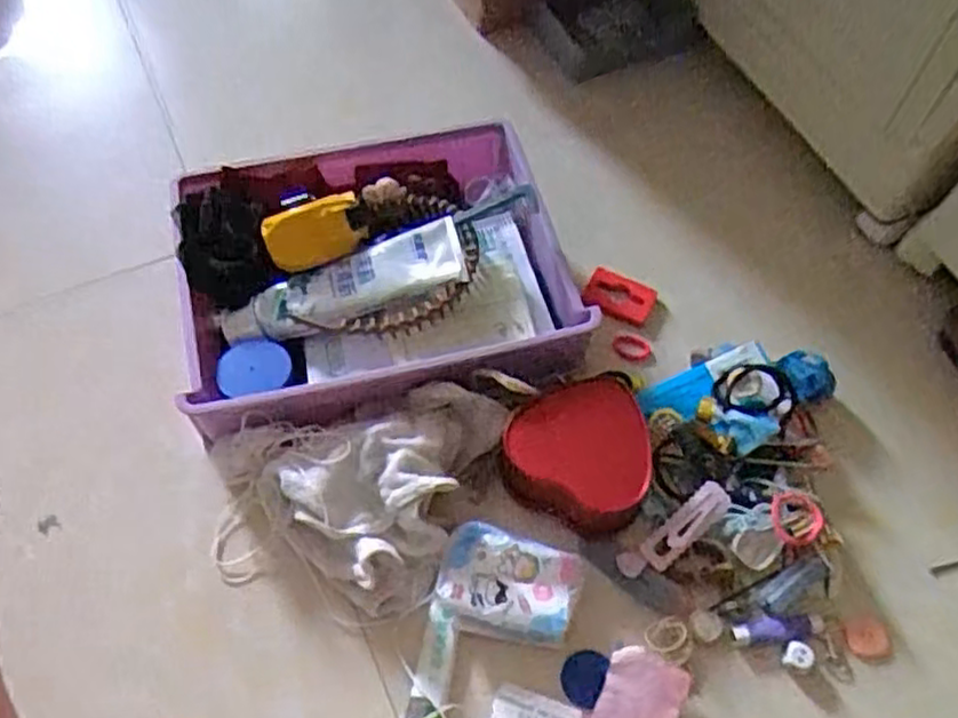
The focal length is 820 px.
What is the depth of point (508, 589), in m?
0.473
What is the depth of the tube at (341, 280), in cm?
53.5
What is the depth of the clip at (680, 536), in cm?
50.9
